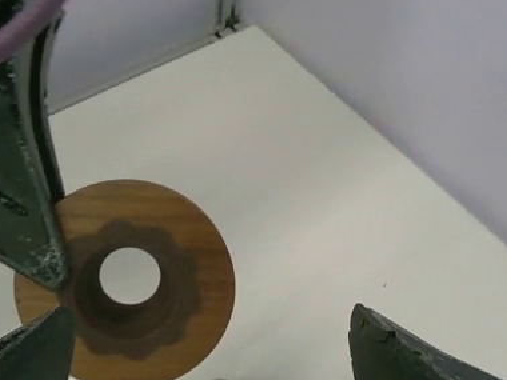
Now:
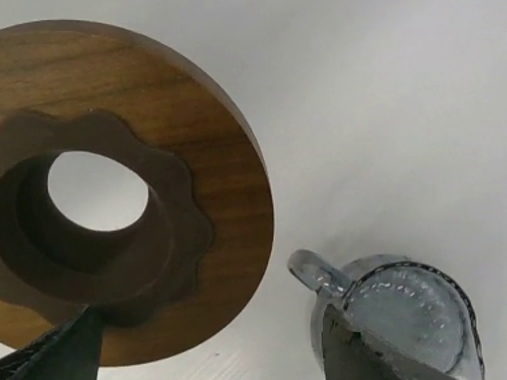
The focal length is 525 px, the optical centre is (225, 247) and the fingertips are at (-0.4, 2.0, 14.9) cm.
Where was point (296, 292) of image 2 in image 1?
out of view
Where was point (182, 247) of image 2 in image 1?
[181, 309]
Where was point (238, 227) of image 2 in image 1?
[214, 303]
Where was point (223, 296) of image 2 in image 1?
[194, 348]
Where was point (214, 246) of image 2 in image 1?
[198, 312]
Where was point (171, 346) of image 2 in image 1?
[152, 378]
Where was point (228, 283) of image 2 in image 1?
[199, 339]
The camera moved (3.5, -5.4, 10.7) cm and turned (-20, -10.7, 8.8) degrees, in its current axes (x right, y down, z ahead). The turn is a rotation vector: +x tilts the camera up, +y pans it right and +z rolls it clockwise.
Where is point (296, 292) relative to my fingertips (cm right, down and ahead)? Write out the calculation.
Match in image 1: out of view, so can't triangulate
Depth ≈ 40.5 cm
Right of the camera = (x − centre x) × depth / focal length = (296 − 225) × 40.5 / 525 = 5.5 cm
Down from the camera = (y − centre y) × depth / focal length = (292 − 247) × 40.5 / 525 = 3.5 cm
Offset = (right, down, depth) − fingertips = (5.5, 3.5, 40.5) − (-0.4, 2.0, 14.9) = (5.9, 1.5, 25.6) cm
Between the fingers? no
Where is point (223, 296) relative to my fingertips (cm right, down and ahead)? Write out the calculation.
Match in image 1: (194, 348)
Lens distortion: small
Corrected for the turn = (194, 348) rotated by (20, 10.7, -8.8) degrees = (295, 159)
Parallax in y = 159 − 296 = -137 px
Pixels from centre = 159 − 247 = -88 px
Depth = (focal length × move down − pixels from centre × move ahead) / parallax = (525 × (-5.4) − (-88) × 10.7) / (-137) = (-2835 − (-941.6)) / (-137) = -1893.4 / (-137) = 13.8 cm
Right of the camera = (x − centre x) × depth / focal length = (223 − 225) × 13.8 / 525 = -0.1 cm
Down from the camera = (y − centre y) × depth / focal length = (296 − 247) × 13.8 / 525 = 1.3 cm
Offset = (right, down, depth) − fingertips = (-0.1, 1.3, 13.8) − (-0.4, 2.0, 14.9) = (0.3, -0.7, -1.1) cm
Between the fingers? maybe
